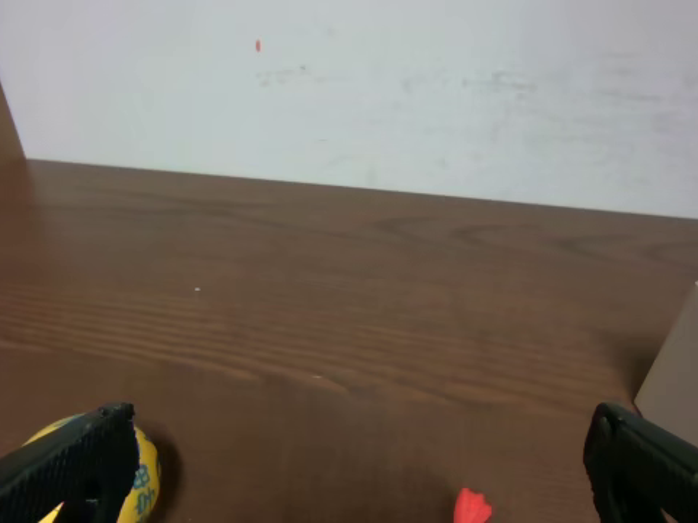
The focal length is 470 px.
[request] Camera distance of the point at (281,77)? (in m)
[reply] 0.551 m
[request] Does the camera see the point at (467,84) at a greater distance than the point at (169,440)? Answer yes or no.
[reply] yes
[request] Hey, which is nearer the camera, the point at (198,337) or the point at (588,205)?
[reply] the point at (198,337)
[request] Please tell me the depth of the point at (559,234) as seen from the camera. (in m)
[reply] 0.524 m
